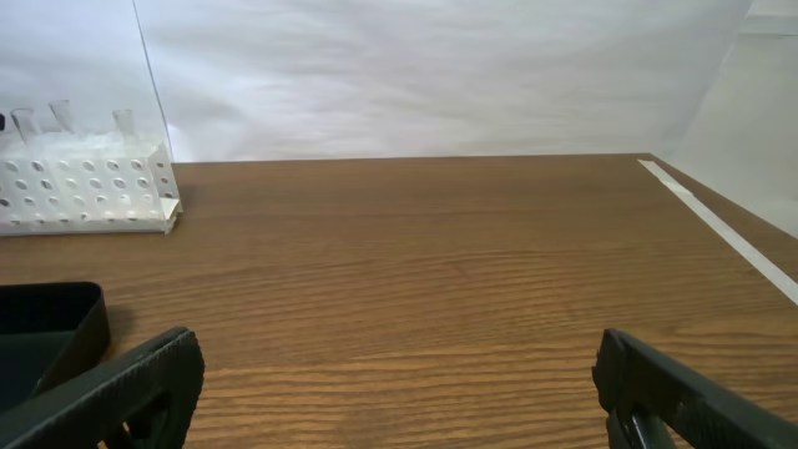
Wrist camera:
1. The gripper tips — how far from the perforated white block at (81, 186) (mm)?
442 mm
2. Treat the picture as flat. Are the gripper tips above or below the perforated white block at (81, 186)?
below
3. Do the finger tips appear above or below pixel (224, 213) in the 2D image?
below
